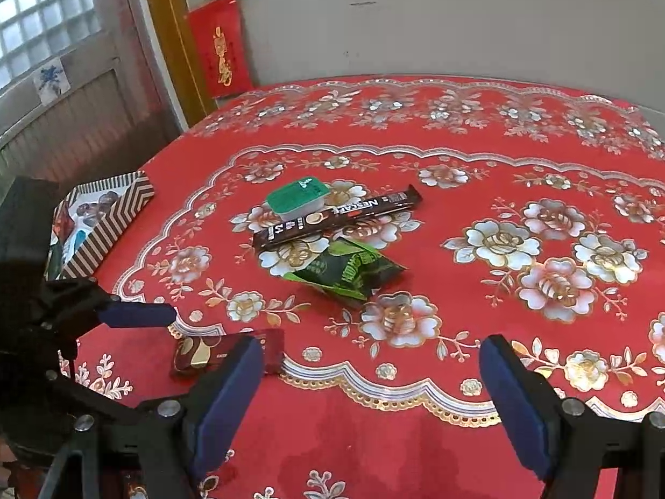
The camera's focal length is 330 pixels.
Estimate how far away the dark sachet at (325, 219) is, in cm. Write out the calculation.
True span ≈ 15.0 cm
Opposite edges: (253, 241), (418, 193)
Span in pixels = √((418 - 253)² + (241 - 193)²) = 172 px
Distance from the camera = focal length × true span / span in pixels = 330 × 15.0 / 172 = 28.8 cm
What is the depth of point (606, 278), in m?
0.200
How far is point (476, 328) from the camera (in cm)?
19.4
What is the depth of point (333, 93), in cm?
54.4
